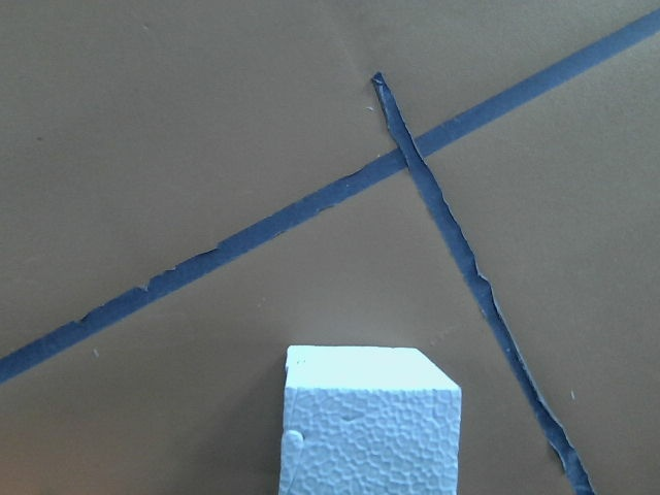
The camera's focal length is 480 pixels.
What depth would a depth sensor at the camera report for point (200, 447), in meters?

About 0.215 metres.

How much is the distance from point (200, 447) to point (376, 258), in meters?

About 0.116 metres.

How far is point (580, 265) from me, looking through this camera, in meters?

About 0.226 metres.

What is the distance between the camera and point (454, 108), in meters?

About 0.221 metres.

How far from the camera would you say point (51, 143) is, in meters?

About 0.208 metres.

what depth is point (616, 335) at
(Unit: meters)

About 0.228 metres.

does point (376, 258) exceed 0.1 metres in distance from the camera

Yes.

